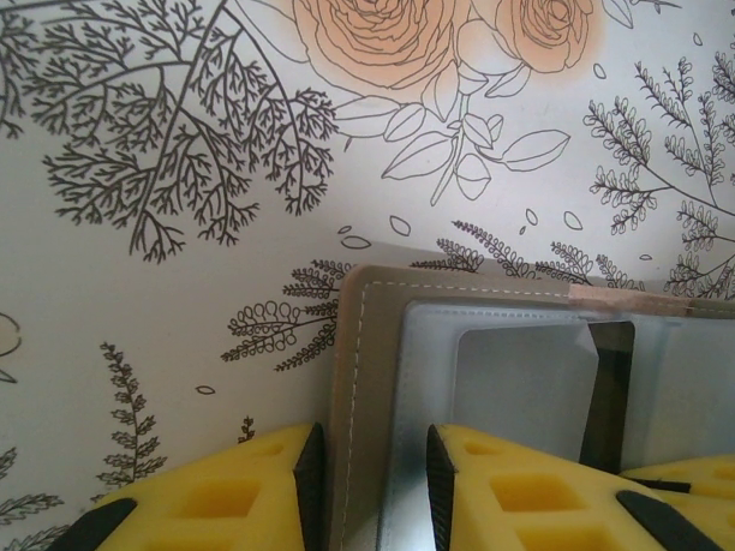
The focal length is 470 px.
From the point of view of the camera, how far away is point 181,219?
0.263 feet

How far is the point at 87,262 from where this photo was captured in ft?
0.247

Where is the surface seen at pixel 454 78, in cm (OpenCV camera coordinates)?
(1.8, -4.1, 9.8)

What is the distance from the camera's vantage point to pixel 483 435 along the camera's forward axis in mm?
82

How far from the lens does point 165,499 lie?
63 millimetres

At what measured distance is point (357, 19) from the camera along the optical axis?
8.8 centimetres

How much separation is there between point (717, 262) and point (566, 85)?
7.8 cm

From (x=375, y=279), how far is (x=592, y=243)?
6.4 centimetres

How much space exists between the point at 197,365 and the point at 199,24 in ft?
0.193

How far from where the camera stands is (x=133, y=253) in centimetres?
7.8

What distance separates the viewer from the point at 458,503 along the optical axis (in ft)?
0.214

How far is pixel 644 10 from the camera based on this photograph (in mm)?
117

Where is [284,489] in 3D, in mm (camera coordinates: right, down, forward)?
(-12, 30, 65)

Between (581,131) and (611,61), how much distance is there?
0.064 feet

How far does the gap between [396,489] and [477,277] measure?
0.152ft

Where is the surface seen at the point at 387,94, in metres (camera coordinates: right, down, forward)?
(0.004, -0.036, 0.092)

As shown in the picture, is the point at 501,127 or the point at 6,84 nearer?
the point at 6,84

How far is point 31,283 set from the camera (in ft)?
0.239

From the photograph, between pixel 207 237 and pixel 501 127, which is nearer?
pixel 207 237

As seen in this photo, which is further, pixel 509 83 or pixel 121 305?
pixel 509 83

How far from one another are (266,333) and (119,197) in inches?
1.35
